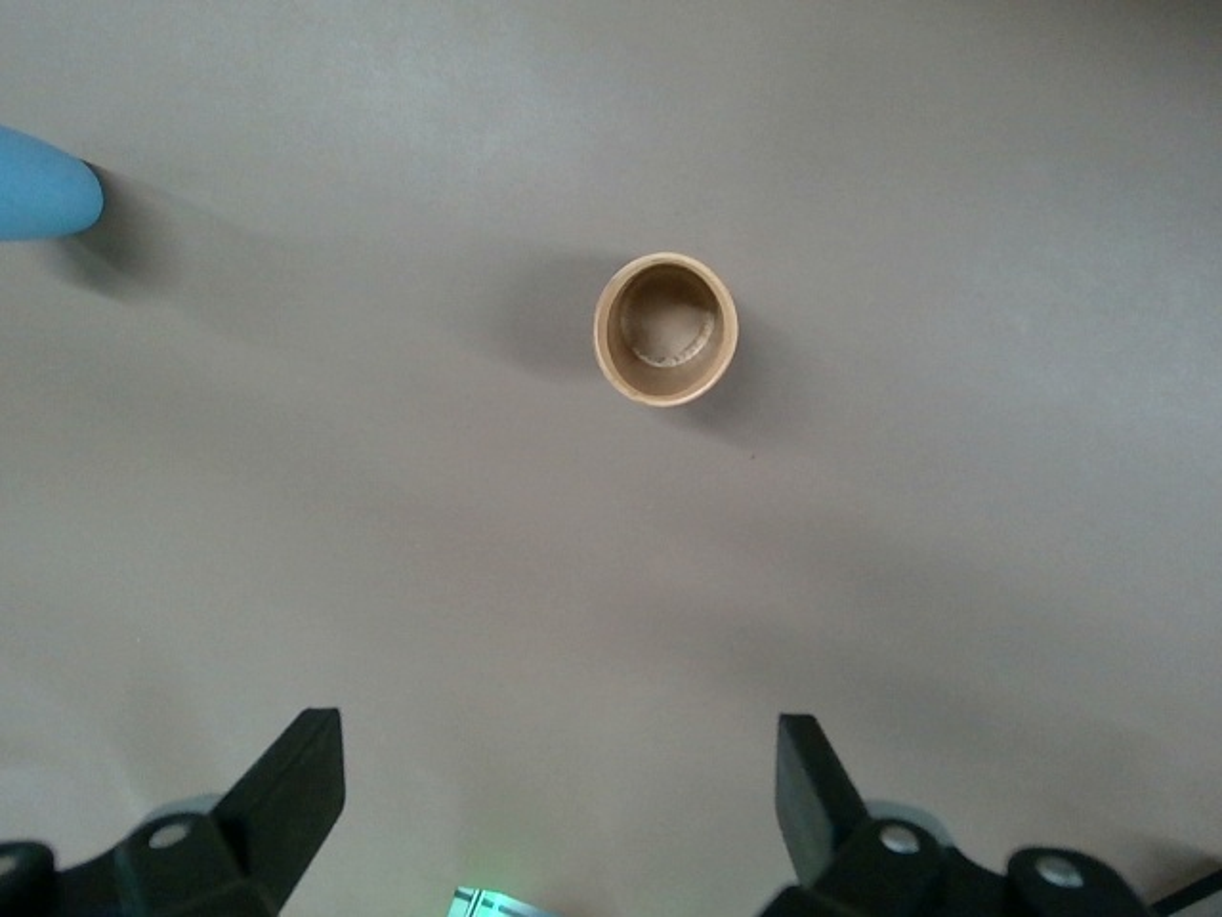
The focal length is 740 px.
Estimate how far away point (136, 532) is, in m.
0.61
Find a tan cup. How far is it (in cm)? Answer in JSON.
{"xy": [663, 316], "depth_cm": 51.8}
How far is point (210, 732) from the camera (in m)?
0.65
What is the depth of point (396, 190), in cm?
52.3
